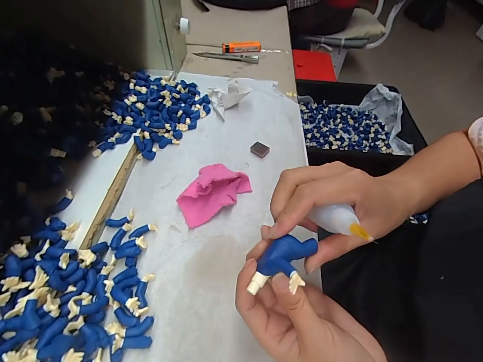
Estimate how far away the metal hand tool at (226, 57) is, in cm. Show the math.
Edges: (193, 54), (259, 59)
Actual size across the view ≈ 13.4 cm
Size in the image = √((259 - 193)² + (59 - 54)²) = 66 px
Focal length ≈ 250 px
Distance from the camera = focal length × actual size / size in the image = 250 × 13.4 / 66 = 50.8 cm
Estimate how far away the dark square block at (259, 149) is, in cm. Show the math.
Edges: (252, 145), (267, 154)
Actual size across the view ≈ 2.4 cm
Size in the image = √((267 - 252)² + (154 - 145)²) = 17 px
Distance from the camera = focal length × actual size / size in the image = 250 × 2.4 / 17 = 35.3 cm
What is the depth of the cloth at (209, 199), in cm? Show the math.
Edges: (183, 216), (246, 174)
Actual size across the view ≈ 8.7 cm
Size in the image = √((246 - 183)² + (216 - 174)²) = 76 px
Distance from the camera = focal length × actual size / size in the image = 250 × 8.7 / 76 = 28.6 cm
